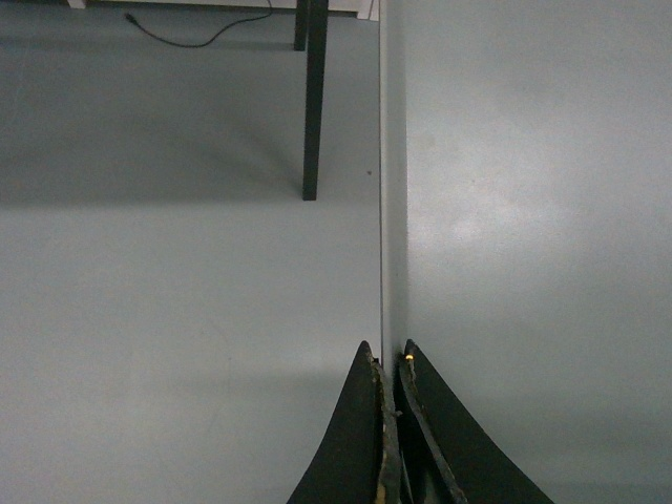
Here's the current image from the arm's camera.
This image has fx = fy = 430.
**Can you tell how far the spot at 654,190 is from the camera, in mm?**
Around 122 millimeters.

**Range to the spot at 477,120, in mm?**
Around 122 millimeters.

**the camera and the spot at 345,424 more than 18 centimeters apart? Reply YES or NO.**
NO

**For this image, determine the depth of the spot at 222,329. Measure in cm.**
95.9 centimeters or so.

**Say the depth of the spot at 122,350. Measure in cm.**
It's about 92.6 centimeters away.

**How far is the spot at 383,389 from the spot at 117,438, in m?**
Close to 0.961 meters.

